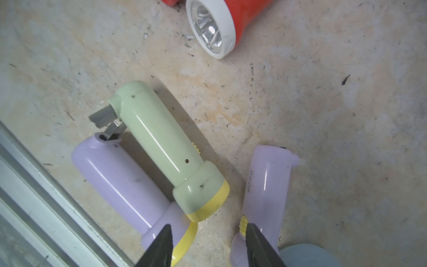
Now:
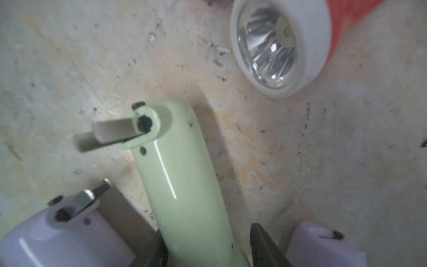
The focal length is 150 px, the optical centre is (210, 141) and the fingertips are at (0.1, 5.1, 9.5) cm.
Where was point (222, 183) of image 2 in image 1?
[200, 124]
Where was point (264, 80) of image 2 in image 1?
[211, 48]
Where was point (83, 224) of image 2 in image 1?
[113, 146]
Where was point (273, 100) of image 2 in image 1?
[226, 64]
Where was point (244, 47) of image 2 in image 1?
[199, 31]
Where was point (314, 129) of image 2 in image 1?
[259, 81]
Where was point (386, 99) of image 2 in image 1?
[307, 54]
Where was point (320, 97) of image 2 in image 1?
[259, 58]
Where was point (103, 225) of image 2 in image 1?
[125, 151]
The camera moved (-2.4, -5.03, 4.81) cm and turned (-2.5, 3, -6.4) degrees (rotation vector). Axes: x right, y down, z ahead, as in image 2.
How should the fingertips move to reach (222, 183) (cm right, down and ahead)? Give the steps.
Same point in image 1: (200, 124)
Lens distortion: small
Without the rotation = (200, 124) rotated by (2.5, -3, 6.4) degrees = (194, 116)
Parallax in y = 116 - 183 = -67 px
Pixels from centre = 116 - 141 = -25 px
Depth = (focal length * move down - pixels from centre * move ahead) / parallax = (150 * (-5.03) - (-25) * 4.81) / (-67) = (-754.5 - (-120.25)) / (-67) = -634.25 / (-67) = 9.5 cm
Right of the camera ≈ 0.7 cm
Down from the camera ≈ 2.4 cm
From the fingertips = (right, down, depth) - fingertips = (0.7, 2.4, 9.5) - (0.1, 5.1, 9.5) = (0.6, -2.7, 0.0) cm
Between the fingers? no
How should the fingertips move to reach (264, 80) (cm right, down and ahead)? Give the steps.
Same point in image 1: (211, 48)
Lens distortion: small
Without the rotation = (211, 48) rotated by (2.5, -3, 6.4) degrees = (214, 39)
Parallax in x = 214 - 264 = -50 px
Pixels from centre = 214 - 210 = 4 px
Depth = (focal length * move right - pixels from centre * move ahead) / parallax = (150 * (-2.4) - 4 * 4.81) / (-50) = (-360 - 19.24) / (-50) = -379.24 / (-50) = 7.6 cm
Right of the camera ≈ 2.7 cm
Down from the camera ≈ -2.9 cm
From the fingertips = (right, down, depth) - fingertips = (2.7, -2.9, 7.6) - (0.1, 5.1, 9.5) = (2.6, -8.0, -1.9) cm
Between the fingers? no
